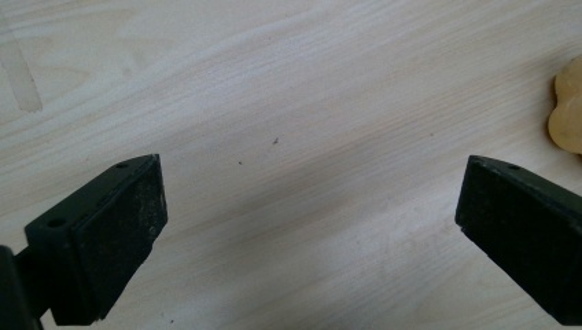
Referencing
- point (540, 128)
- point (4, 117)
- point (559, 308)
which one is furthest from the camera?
point (540, 128)

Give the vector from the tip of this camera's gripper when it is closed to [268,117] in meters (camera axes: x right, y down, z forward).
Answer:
(-0.021, -0.025, 0.032)

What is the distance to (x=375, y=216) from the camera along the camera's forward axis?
0.470 feet

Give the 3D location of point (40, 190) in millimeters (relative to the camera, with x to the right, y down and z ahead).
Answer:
(-110, 11, 130)

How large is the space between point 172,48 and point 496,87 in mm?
168

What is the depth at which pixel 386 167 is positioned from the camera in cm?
14.7

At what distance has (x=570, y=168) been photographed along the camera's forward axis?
15.6cm

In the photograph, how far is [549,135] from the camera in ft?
0.515

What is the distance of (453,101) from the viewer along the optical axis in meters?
0.154

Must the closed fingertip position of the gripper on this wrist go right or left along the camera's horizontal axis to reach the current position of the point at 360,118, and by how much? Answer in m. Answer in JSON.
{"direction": "right", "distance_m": 0.024}

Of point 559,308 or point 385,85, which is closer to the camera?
point 559,308

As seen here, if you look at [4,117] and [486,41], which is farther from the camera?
[486,41]

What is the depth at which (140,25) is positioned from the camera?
0.142 metres

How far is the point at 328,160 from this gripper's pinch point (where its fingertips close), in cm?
3.4

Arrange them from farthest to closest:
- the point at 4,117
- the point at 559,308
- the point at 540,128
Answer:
the point at 540,128 > the point at 4,117 > the point at 559,308

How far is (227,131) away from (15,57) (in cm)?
10.1

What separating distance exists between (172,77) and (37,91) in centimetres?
6.0

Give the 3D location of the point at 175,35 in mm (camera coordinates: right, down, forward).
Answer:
(-56, -63, 144)

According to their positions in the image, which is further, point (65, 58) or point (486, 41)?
point (486, 41)

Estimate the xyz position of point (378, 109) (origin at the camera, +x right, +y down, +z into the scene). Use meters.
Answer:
(0.044, -0.028, 0.150)

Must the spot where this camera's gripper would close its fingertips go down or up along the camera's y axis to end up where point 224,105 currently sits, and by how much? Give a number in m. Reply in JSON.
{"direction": "up", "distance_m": 0.031}

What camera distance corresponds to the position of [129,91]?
0.139 m

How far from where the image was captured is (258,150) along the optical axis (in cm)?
14.1

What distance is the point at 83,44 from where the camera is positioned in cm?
13.9

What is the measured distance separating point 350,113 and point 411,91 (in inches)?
1.36

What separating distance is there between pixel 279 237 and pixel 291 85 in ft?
0.239

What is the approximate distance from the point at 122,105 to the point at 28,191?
0.055m
